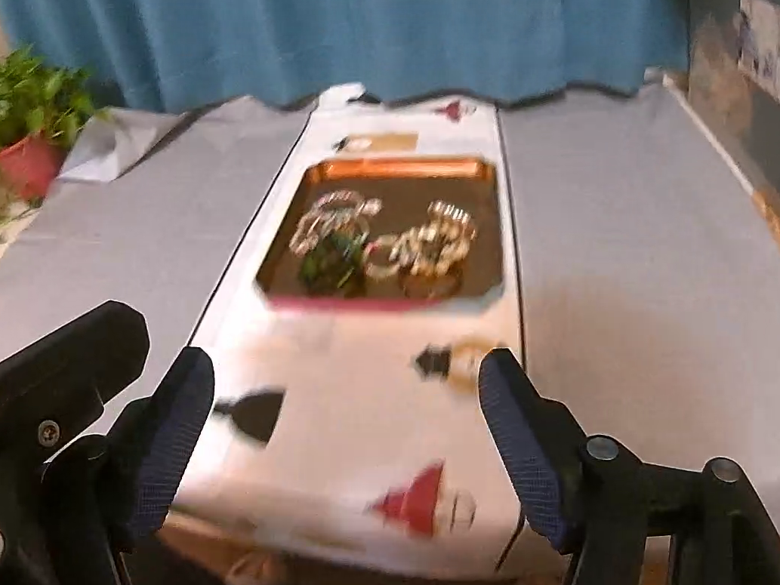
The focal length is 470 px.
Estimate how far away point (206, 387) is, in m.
0.11
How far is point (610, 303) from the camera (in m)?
0.38
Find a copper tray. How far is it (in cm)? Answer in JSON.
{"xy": [407, 184], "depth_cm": 59.1}
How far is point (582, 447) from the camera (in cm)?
7.8
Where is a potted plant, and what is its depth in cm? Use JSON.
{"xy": [12, 119], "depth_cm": 67.4}
